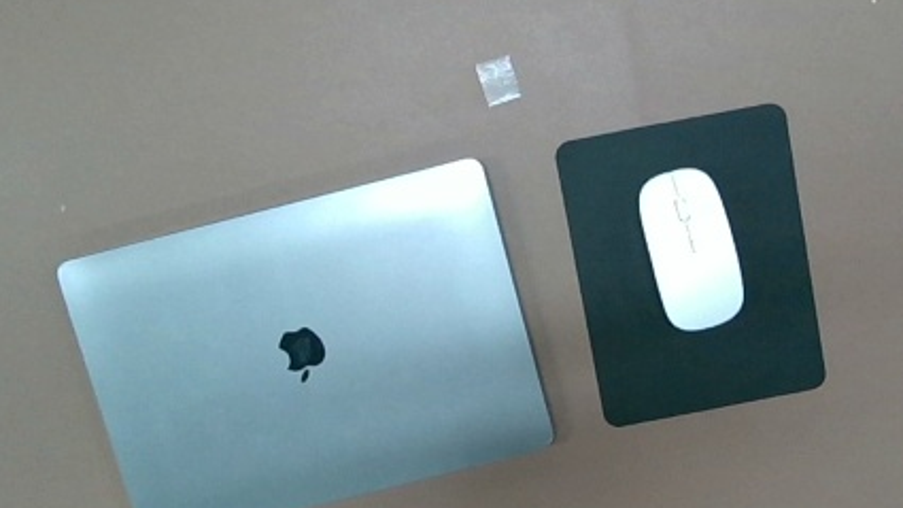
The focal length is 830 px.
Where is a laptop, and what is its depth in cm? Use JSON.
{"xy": [304, 349], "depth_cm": 56.9}
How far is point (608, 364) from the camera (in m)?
0.588
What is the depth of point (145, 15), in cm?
55.2
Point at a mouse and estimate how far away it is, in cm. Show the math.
Position in the image: (695, 251)
Endpoints: (672, 171), (711, 327)
Apparent size = √((711 - 672)² + (327 - 171)²) = 161 px
Physical size ≈ 11.5 cm
Distance = focal length × physical size / apparent size = 830 × 11.5 / 161 = 59.3 cm
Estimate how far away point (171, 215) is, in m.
0.568
